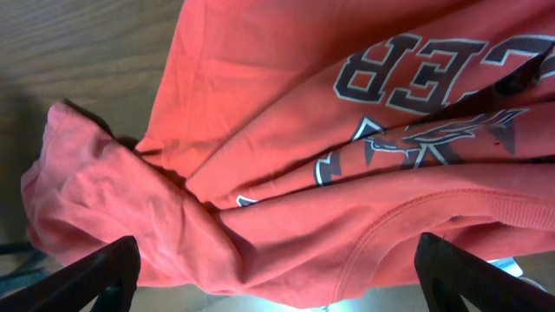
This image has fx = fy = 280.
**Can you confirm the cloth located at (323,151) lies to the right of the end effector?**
Yes.

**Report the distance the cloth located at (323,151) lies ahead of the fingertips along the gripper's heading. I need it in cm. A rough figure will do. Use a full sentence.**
The gripper's remaining advance to be level with the cloth located at (323,151) is 11 cm.

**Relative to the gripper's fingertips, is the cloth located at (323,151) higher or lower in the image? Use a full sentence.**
The cloth located at (323,151) is higher in the image.

